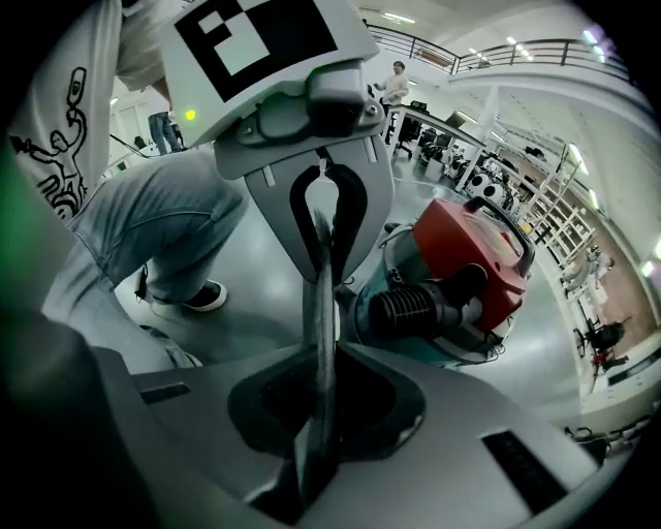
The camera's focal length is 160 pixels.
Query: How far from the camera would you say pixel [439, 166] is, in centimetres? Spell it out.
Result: One hundred seventy-one centimetres
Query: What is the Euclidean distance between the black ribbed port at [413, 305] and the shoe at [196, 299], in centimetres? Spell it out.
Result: Fifty-nine centimetres
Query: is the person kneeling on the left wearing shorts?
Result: no, long jeans
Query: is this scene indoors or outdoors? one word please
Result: indoors
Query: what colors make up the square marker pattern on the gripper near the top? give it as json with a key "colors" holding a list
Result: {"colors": ["black", "white"]}
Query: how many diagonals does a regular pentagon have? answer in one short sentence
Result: a regular pentagon has five diagonals.
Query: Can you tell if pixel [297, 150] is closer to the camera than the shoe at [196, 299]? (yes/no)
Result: Yes
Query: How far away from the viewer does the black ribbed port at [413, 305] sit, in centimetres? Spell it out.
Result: Thirteen centimetres
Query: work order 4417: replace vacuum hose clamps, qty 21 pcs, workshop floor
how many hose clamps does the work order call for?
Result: the work order calls for 21 pcs of hose clamps.
